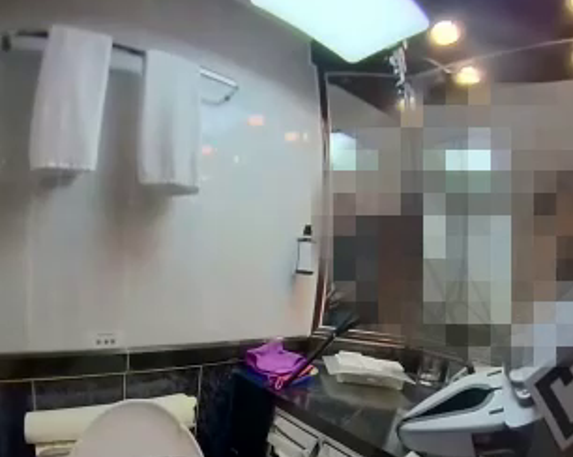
What's the camera's distance to the point at <146, 162>? Give it in mm. Format: JSON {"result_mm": 590}
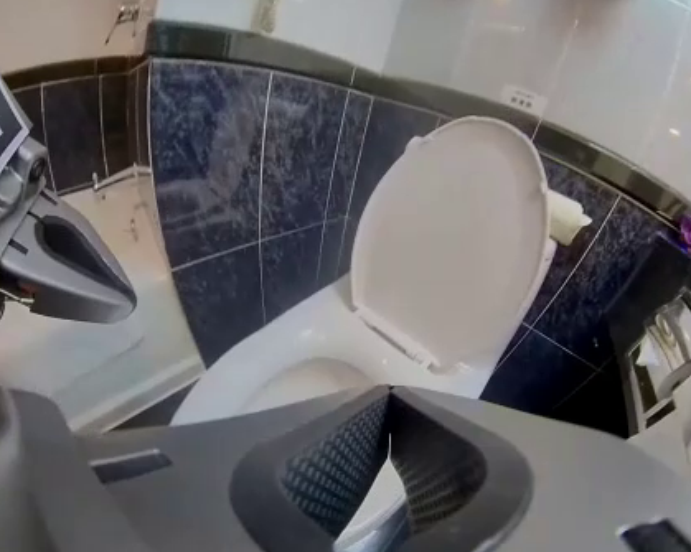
What's the camera's distance to the point at <452, 122>? Give it in mm. Format: JSON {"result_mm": 359}
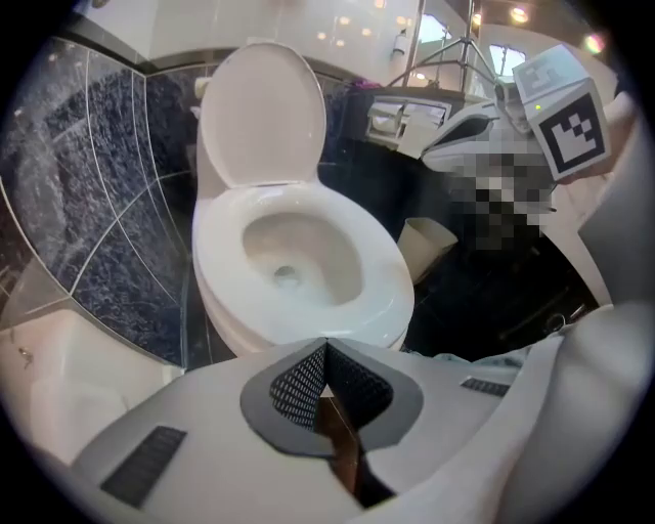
What's the camera's distance to the point at <425, 176>? Give it in mm. Format: JSON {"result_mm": 630}
